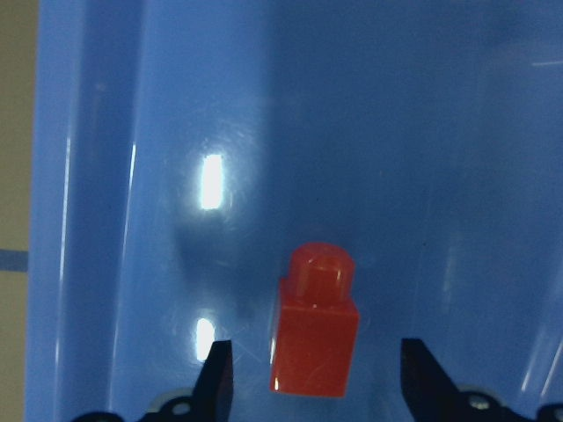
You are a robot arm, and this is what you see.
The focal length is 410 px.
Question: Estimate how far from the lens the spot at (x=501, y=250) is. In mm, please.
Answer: 191 mm

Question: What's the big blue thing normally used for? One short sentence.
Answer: It's normally used to hold or carry loose items.

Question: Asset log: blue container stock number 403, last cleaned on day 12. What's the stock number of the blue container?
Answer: Stock number 403

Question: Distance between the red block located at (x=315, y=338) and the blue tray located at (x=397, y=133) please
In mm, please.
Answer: 96 mm

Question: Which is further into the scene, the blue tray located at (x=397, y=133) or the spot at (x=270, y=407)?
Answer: the spot at (x=270, y=407)

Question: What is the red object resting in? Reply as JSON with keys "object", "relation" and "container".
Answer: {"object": "red block", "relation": "in", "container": "blue tray"}

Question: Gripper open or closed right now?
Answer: Open

